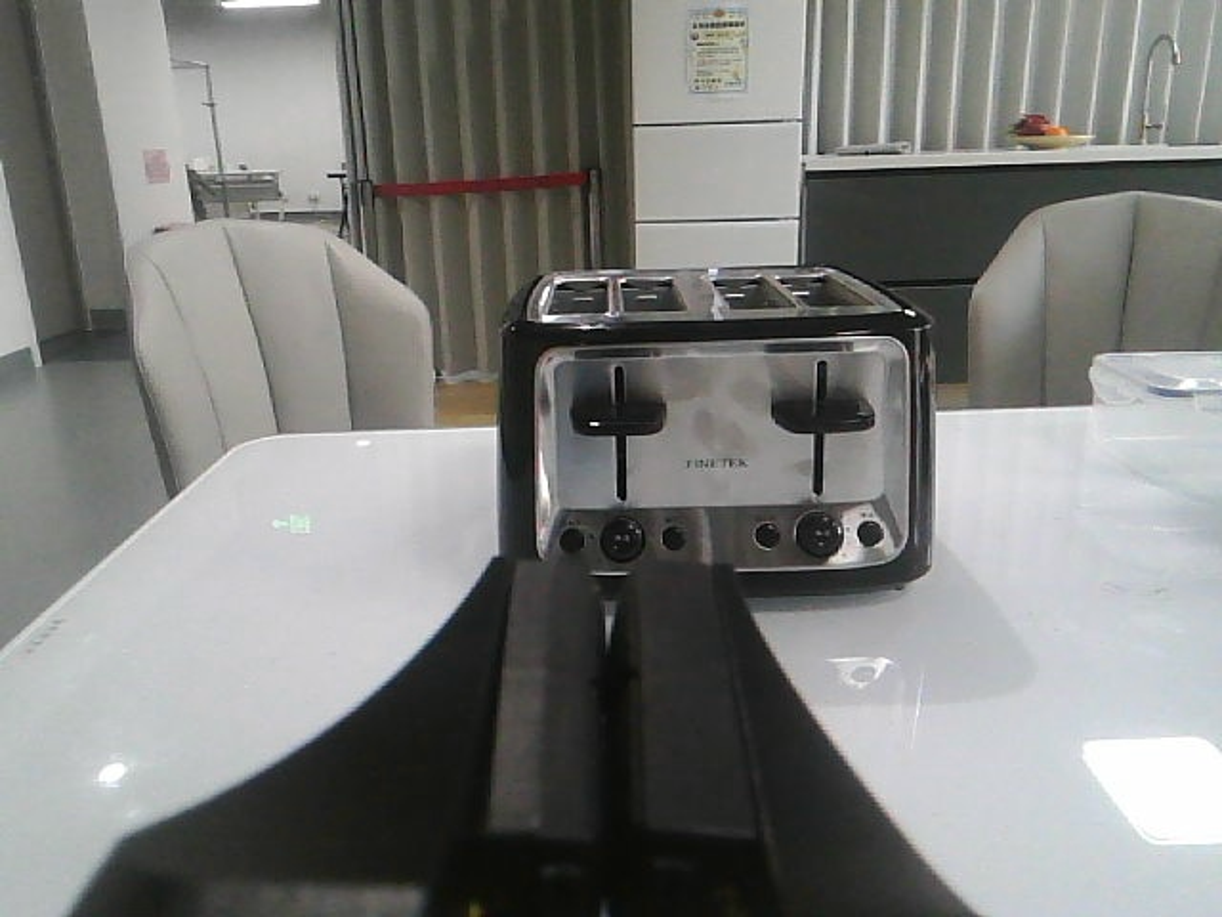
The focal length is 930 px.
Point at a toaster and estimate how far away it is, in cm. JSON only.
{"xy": [715, 415], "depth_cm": 53.6}
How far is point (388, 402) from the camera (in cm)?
163.3
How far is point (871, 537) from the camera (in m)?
0.549
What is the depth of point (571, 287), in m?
0.680
